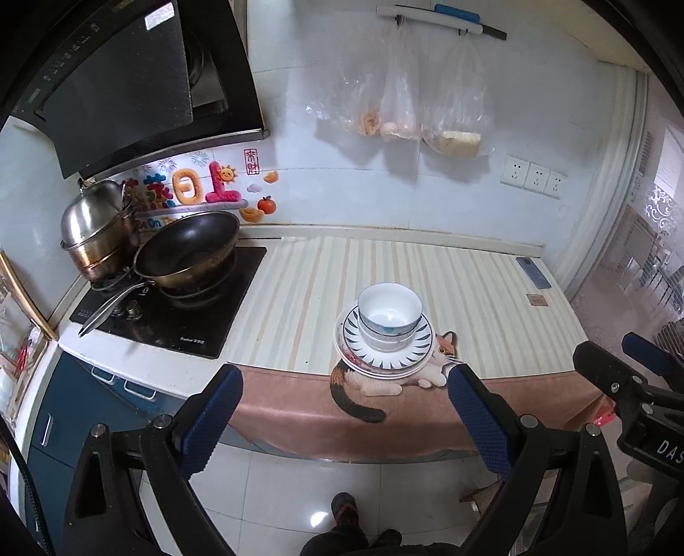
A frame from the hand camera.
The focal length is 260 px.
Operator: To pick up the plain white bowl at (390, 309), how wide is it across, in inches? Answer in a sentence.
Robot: The span of the plain white bowl at (390, 309) from edge to edge is 4.6 in.
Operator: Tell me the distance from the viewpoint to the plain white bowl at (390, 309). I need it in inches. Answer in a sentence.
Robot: The plain white bowl at (390, 309) appears at a camera distance of 20.3 in.
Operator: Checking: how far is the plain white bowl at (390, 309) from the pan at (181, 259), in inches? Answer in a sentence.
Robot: As the crow flies, the plain white bowl at (390, 309) to the pan at (181, 259) is 23.4 in.
